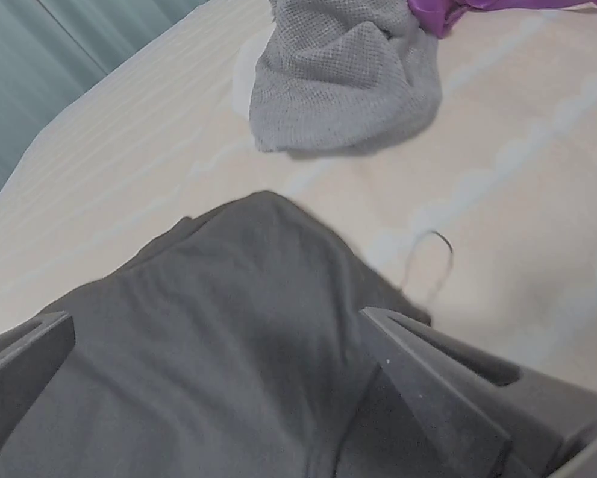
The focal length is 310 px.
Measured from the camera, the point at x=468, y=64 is 0.205 metres away.
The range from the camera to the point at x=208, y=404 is 0.152 metres.
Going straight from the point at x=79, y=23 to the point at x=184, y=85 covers 1.105 metres.
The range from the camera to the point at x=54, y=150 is 0.647 metres.
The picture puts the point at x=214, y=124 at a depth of 0.306 metres.
